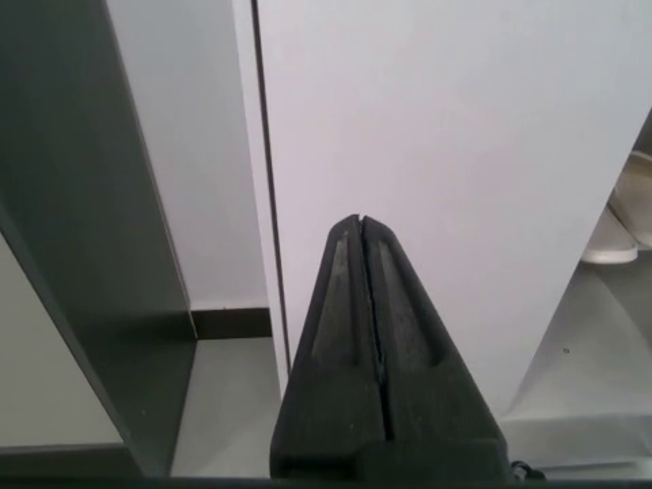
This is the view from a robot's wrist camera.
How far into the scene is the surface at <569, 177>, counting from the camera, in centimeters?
The surface at <569, 177> has a depth from the camera of 28.8 centimeters.

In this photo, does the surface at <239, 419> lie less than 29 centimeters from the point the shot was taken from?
no

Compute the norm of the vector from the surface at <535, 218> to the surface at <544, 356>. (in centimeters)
Measured point to point, the surface at <535, 218> and the surface at <544, 356> are 31.4 centimeters apart.

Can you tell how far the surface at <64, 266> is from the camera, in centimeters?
Looking through the camera, the surface at <64, 266> is about 35.3 centimeters away.

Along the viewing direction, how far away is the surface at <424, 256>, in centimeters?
Seen from the camera, the surface at <424, 256> lies at a depth of 32.4 centimeters.

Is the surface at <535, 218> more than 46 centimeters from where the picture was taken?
no

